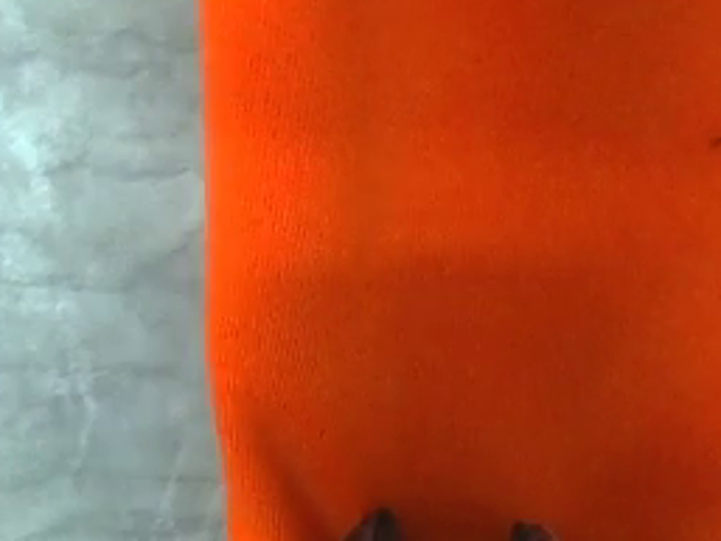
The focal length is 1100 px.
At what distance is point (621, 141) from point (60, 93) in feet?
0.21

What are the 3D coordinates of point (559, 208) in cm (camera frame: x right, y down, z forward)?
(2.5, -0.7, 13.6)

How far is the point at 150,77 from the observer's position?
0.13 metres

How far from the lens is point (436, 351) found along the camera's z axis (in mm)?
140

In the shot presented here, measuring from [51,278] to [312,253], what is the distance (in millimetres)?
30

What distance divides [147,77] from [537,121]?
0.146 feet

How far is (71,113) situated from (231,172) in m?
0.02

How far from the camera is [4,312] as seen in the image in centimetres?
13.4

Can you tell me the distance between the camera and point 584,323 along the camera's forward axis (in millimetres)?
141

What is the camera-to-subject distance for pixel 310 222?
5.22 inches

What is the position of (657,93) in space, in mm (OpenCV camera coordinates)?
(36, -21, 132)

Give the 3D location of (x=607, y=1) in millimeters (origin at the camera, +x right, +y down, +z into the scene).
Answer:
(29, -31, 129)

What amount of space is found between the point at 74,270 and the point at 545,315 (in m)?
0.06

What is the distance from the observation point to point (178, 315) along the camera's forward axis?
0.14 metres

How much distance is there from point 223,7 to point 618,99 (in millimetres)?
47

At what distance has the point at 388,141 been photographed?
13.1 cm

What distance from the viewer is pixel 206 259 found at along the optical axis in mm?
135

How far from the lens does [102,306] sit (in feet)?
0.45
